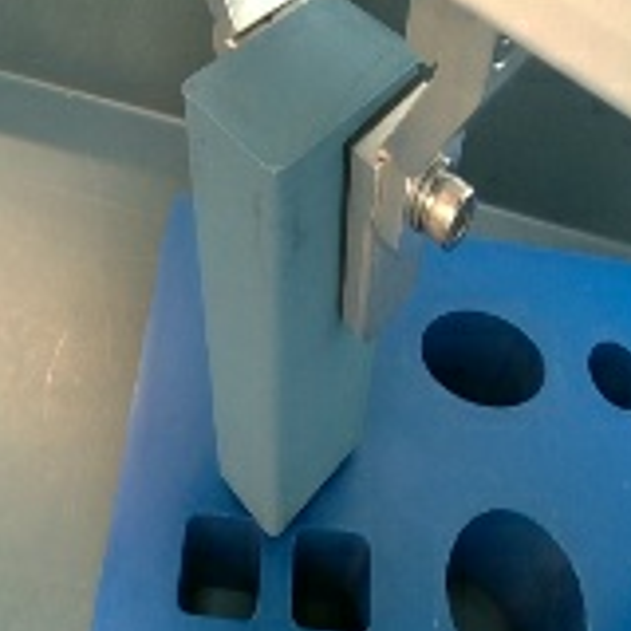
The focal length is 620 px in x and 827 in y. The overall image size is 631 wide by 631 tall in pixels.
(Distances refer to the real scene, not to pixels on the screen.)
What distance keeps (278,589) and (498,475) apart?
0.258ft

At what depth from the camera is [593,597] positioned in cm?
18.6

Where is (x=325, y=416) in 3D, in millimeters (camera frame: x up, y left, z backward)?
(-21, -3, -167)

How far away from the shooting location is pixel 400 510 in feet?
0.63

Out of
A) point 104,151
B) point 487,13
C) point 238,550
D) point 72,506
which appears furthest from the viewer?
point 104,151

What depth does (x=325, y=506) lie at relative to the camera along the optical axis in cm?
18.9

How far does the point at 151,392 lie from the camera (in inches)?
7.87

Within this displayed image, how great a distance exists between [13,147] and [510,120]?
250mm

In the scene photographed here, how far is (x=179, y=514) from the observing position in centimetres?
18.2

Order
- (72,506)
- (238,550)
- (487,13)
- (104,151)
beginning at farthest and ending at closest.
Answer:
1. (104,151)
2. (72,506)
3. (238,550)
4. (487,13)

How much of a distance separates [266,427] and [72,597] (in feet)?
0.37

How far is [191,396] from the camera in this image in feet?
0.66

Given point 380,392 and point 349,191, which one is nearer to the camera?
point 349,191

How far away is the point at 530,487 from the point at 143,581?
0.408ft

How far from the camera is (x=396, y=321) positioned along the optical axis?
0.23m

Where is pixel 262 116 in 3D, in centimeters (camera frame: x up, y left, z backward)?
(2.8, 1.0, -11.6)

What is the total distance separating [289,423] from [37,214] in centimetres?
19.6

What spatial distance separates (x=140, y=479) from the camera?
185 mm

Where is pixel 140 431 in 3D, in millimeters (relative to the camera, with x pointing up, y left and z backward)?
(-28, 56, -193)

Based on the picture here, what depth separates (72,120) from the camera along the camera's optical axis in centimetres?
32.6

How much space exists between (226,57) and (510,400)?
17.1 cm

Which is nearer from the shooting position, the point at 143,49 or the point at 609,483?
the point at 609,483

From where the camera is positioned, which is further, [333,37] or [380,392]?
[380,392]
